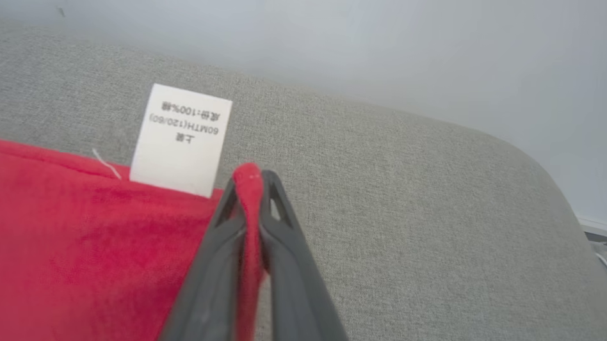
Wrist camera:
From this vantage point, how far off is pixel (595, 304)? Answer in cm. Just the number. 25.4
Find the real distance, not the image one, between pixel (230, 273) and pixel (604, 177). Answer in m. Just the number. 0.777
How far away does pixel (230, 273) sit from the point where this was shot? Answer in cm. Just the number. 6.7
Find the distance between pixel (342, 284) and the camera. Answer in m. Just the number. 0.182
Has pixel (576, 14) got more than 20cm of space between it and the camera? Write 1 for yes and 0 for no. 1
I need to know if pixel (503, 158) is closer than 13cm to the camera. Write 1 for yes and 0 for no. 0
